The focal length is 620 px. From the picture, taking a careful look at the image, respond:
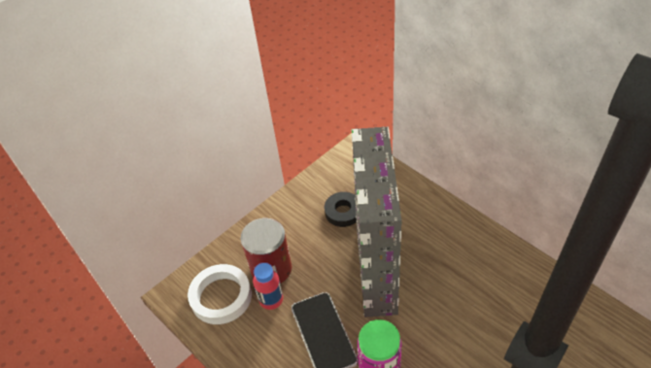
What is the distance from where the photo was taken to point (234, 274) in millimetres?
1082

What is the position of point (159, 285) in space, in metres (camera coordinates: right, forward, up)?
(-0.295, 1.106, -0.182)

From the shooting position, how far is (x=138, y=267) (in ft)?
5.040

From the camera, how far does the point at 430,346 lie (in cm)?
99.1

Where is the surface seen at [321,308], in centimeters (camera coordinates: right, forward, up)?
(-0.7, 104.2, -21.1)

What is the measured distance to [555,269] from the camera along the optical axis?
2.230 ft

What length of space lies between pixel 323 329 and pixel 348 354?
0.062m

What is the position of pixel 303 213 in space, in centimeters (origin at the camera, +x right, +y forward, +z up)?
(-4.2, 119.0, -5.6)

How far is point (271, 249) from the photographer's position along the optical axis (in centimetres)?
100.8

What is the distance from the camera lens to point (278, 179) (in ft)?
5.826

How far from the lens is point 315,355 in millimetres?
987

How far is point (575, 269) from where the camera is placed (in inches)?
25.55

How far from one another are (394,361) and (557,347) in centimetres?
25.5

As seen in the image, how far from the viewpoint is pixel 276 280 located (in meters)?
1.016

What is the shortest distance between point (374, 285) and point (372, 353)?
0.113 meters

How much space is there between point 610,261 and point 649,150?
0.724 metres
